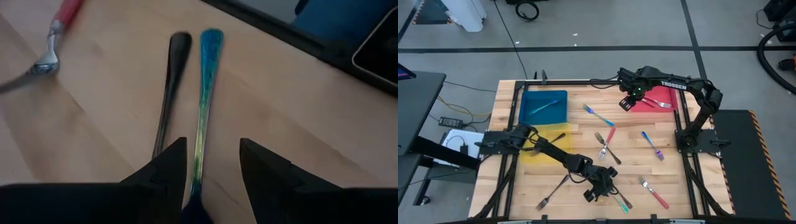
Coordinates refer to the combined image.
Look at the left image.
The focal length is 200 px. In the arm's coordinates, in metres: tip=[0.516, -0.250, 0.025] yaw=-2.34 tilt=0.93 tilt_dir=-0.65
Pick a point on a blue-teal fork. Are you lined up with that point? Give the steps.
Blue-teal fork: at (203, 105)
Where the gripper would land if lowered vertically: (221, 159)
Gap right in the image ~ -0.010 m
Gap up in the image ~ 0.038 m
Image right, in the arm's axes = (cos(yaw), sin(yaw)) = (cos(-2.34), sin(-2.34)) = (-0.696, -0.718)
Image up, in the arm's axes = (-sin(yaw), cos(yaw)) = (0.718, -0.696)
Move = gap right * image right + gap up * image up = -0.010 * (-0.696, -0.718) + 0.038 * (0.718, -0.696) = (0.034, -0.019) m
New position = tip + move = (0.516, -0.250) + (0.034, -0.019) = (0.550, -0.269) m
Length of the move = sqrt(0.034**2 + (-0.019)**2) = 0.039 m
Lined up (within 0.02 m)? 0.039 >= 0.02, so no
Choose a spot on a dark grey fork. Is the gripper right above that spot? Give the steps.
Dark grey fork: at (169, 87)
Where the gripper would land if lowered vertically: (221, 159)
Gap right in the image ~ -0.035 m
Gap up in the image ~ 0.055 m
Image right, in the arm's axes = (cos(yaw), sin(yaw)) = (cos(-2.34), sin(-2.34)) = (-0.696, -0.718)
Image up, in the arm's axes = (-sin(yaw), cos(yaw)) = (0.718, -0.696)
Move = gap right * image right + gap up * image up = -0.035 * (-0.696, -0.718) + 0.055 * (0.718, -0.696) = (0.064, -0.013) m
New position = tip + move = (0.516, -0.250) + (0.064, -0.013) = (0.580, -0.263) m
Length of the move = sqrt(0.064**2 + (-0.013)**2) = 0.065 m
Lined up (within 0.02 m)? 0.065 >= 0.02, so no
